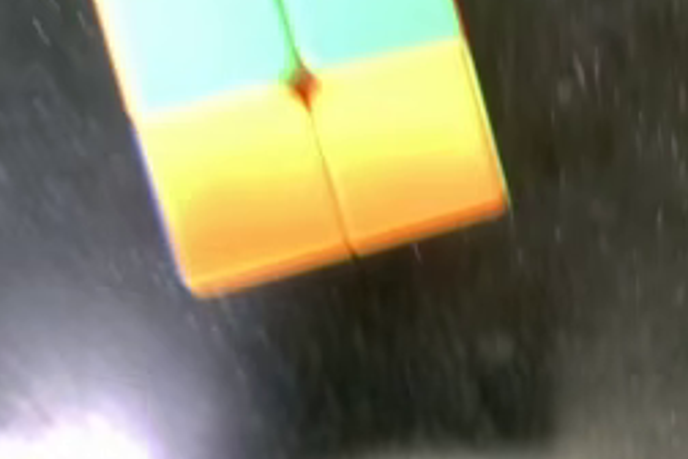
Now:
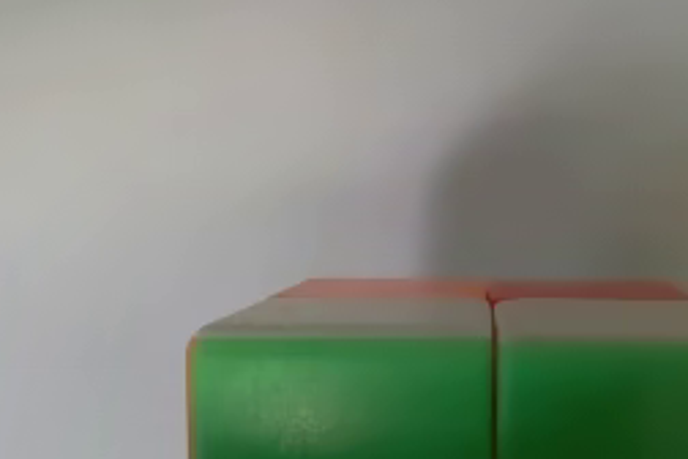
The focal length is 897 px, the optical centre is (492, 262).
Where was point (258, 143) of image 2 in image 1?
out of view
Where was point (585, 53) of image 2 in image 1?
out of view
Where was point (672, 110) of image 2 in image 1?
out of view
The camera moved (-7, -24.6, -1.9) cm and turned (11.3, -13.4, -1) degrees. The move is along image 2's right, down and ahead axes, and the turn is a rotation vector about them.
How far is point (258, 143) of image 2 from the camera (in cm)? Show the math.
Match in image 1: out of view, so can't triangulate
Depth ≈ 23.4 cm
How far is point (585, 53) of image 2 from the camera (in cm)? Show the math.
Match in image 1: out of view, so can't triangulate
Depth ≈ 22.8 cm
